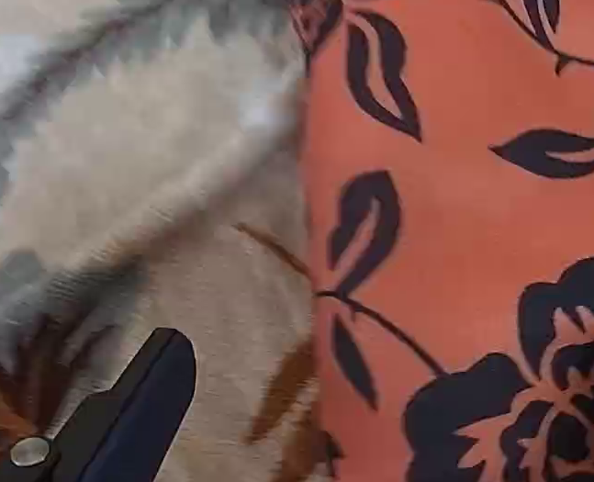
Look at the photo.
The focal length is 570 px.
Prompt: The surface at (155,350) is how far from the camera (inches)? Number only.
Response: 4.1

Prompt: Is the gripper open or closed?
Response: It can't be told, because only one part of the gripper is in view.

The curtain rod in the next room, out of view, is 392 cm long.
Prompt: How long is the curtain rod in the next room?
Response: The curtain rod in the next room is 392 cm long.

Prompt: Quick one: depth of the surface at (110,13) (inches)? Number only.
Response: 8.8

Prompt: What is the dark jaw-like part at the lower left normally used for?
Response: Gripping and picking things up.

Prompt: Which is the far one, the cream leaf-patterned blanket at (33,138) or the surface at (495,299)?
Response: cream leaf-patterned blanket at (33,138)

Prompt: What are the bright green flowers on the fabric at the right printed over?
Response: The flowers are dark, not green; the background is orange-coral.

